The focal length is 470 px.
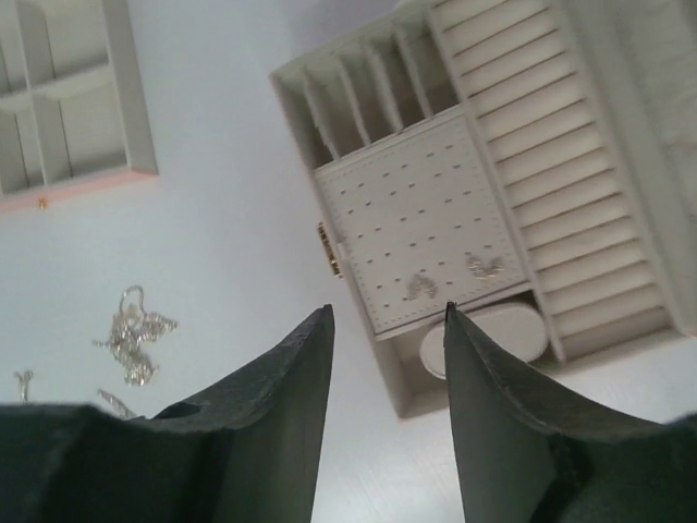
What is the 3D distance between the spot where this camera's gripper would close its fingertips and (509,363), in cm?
5.6

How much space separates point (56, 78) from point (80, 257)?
0.522ft

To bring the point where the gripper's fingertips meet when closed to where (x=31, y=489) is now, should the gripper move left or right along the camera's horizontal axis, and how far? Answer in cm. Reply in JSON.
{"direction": "left", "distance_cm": 3.3}

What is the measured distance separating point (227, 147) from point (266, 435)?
0.355m

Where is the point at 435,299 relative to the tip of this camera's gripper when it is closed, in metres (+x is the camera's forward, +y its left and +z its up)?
(0.120, -0.038, -0.005)

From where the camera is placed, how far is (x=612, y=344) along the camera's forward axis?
0.804 ft

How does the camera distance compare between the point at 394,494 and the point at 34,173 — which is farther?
the point at 34,173

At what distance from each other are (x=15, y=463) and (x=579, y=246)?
0.262 meters

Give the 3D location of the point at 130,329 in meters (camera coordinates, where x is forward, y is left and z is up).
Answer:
(0.435, 0.193, -0.061)

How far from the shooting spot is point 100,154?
428mm

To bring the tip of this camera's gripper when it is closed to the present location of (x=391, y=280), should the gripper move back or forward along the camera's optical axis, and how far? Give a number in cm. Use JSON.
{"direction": "forward", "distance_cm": 13.1}

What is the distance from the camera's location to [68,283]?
452 millimetres

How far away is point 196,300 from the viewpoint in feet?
1.352

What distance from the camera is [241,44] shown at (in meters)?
0.380

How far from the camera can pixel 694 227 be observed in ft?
0.713

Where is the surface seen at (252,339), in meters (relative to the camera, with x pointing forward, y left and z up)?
(0.399, 0.079, -0.065)

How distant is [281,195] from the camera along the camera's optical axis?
381mm

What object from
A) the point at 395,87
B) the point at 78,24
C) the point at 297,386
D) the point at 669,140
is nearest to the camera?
the point at 297,386

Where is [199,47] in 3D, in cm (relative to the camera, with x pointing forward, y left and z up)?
(39.2, 12.0, 17.4)

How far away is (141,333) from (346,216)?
0.251 meters

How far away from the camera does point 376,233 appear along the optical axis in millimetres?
281

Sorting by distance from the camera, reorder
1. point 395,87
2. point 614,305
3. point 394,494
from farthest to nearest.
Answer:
point 394,494 > point 395,87 > point 614,305

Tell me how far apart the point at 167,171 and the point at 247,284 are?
0.119 metres

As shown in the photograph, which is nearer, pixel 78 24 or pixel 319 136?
pixel 319 136

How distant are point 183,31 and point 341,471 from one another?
38.2 centimetres

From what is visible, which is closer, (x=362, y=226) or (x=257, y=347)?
(x=362, y=226)

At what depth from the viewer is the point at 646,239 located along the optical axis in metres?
0.232
